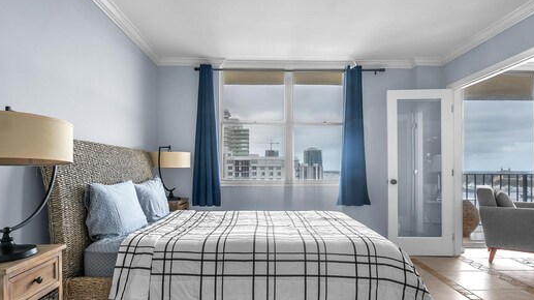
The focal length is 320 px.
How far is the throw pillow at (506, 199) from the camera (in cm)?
391.6
